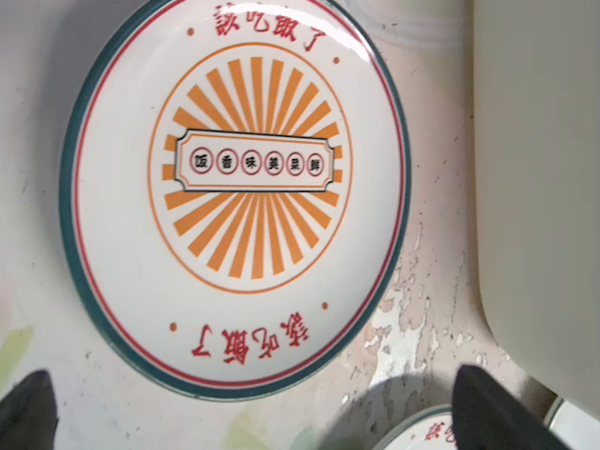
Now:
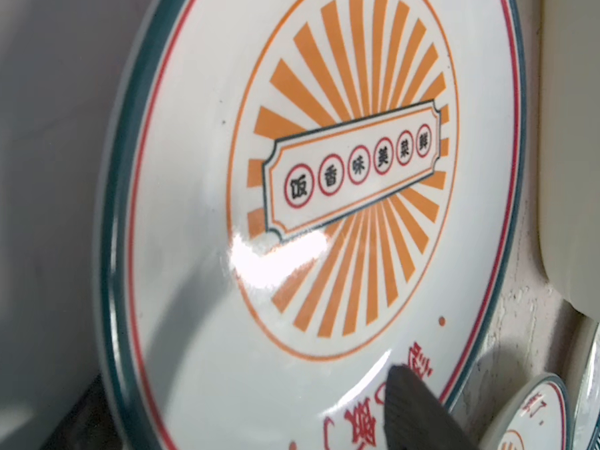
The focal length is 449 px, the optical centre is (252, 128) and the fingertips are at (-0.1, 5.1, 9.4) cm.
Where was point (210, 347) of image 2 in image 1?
[121, 228]
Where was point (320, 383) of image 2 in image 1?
[203, 298]
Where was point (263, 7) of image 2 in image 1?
[183, 54]
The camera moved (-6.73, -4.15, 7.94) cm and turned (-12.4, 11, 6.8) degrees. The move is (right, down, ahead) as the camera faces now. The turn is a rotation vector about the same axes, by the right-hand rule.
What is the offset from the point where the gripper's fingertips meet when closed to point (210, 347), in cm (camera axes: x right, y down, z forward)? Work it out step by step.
Same point in image 1: (121, 228)
Lens distortion: small
Without the rotation = (121, 228) rotated by (12.4, -11, -6.8) degrees = (34, 154)
Shift in y = 154 - 347 = -193 px
Pixels from centre = 154 - 128 = 26 px
Depth = (focal length * move down - pixels from centre * move ahead) / shift = (449 * (-4.15) - 26 * 7.94) / (-193) = (-1863.35 - 206.44) / (-193) = -2069.79 / (-193) = 10.7 cm
Right of the camera ~ -1.0 cm
Down from the camera ~ 4.8 cm
From the fingertips = (right, down, depth) - fingertips = (-1.0, 4.8, 10.7) - (-0.1, 5.1, 9.4) = (-0.9, -0.3, 1.3) cm
Would closing now pinch that exact spot? maybe
